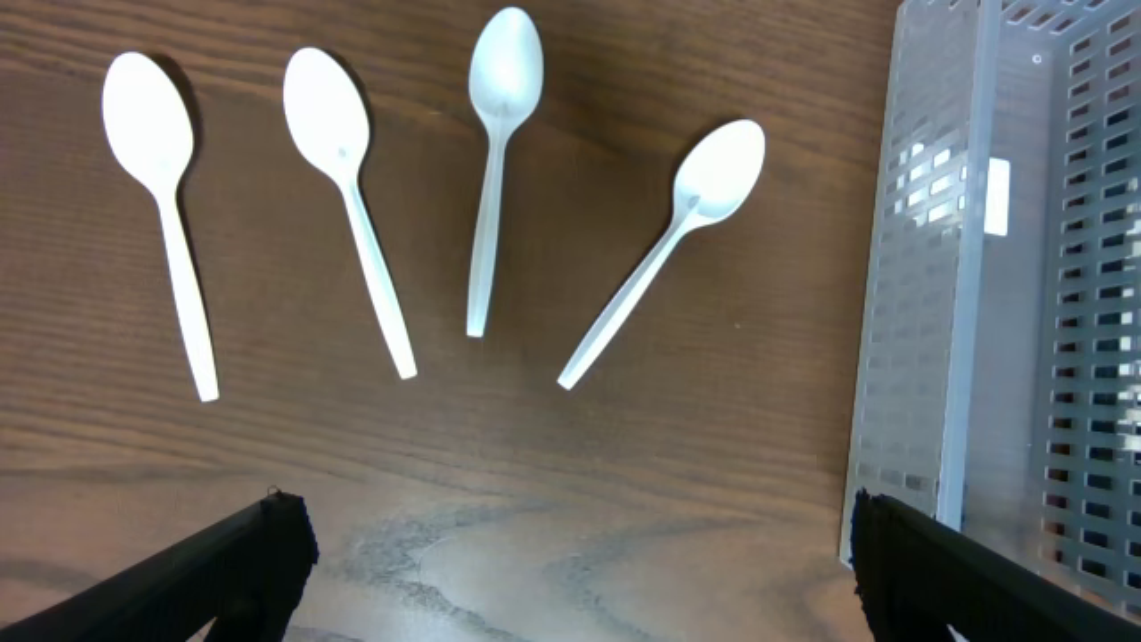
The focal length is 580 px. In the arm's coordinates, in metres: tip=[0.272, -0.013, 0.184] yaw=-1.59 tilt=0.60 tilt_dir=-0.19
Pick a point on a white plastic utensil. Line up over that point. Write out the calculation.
White plastic utensil: at (148, 127)
Going straight down, the gripper lands at: (526, 442)
Gap right in the picture ≈ -0.187 m
Gap up in the picture ≈ 0.149 m
Picture right, in the arm's axes = (cos(yaw), sin(yaw)) = (cos(-1.59), sin(-1.59)) = (-0.019, -1.000)
Picture up, in the arm's axes = (-sin(yaw), cos(yaw)) = (1.000, -0.019)
Move = gap right · picture right + gap up · picture up = -0.187 · (-0.019, -1.000) + 0.149 · (1.000, -0.019) = (0.153, 0.184) m
Target = tip + move = (0.272, -0.013) + (0.153, 0.184) = (0.425, 0.171) m
Distance to move = √(0.153² + 0.184²) = 0.239 m
Already lined up (within 0.02 m)? 0.239 ≥ 0.02, so no
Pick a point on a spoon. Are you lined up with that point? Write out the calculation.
Spoon: at (719, 172)
Going straight down, the gripper lands at: (526, 442)
Gap right in the picture ≈ 0.097 m
Gap up in the picture ≈ 0.141 m
Picture right, in the arm's axes = (cos(yaw), sin(yaw)) = (cos(-1.59), sin(-1.59)) = (-0.019, -1.000)
Picture up, in the arm's axes = (-sin(yaw), cos(yaw)) = (1.000, -0.019)
Move = gap right · picture right + gap up · picture up = 0.097 · (-0.019, -1.000) + 0.141 · (1.000, -0.019) = (0.139, -0.100) m
Target = tip + move = (0.272, -0.013) + (0.139, -0.100) = (0.411, -0.113) m
Distance to move = √(0.139² + (-0.100)²) = 0.171 m
Lined up (within 0.02 m)? 0.171 ≥ 0.02, so no
